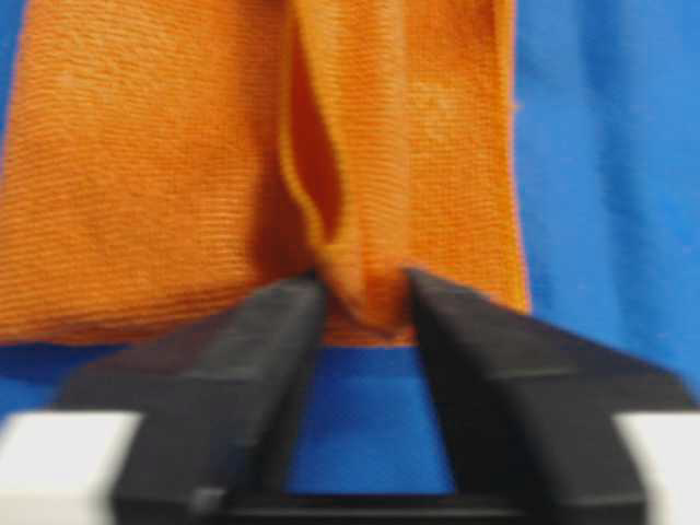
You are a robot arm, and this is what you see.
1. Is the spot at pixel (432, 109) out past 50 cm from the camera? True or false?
False
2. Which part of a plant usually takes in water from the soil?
The roots
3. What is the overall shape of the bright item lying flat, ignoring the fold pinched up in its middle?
Roughly rectangular
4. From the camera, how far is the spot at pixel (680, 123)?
20.5 cm
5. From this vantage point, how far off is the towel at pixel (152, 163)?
17.2 cm
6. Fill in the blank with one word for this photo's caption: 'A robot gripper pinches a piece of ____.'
Fabric
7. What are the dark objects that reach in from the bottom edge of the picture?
Gripper fingers
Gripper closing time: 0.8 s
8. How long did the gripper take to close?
The gripper took 0.8 s to close.
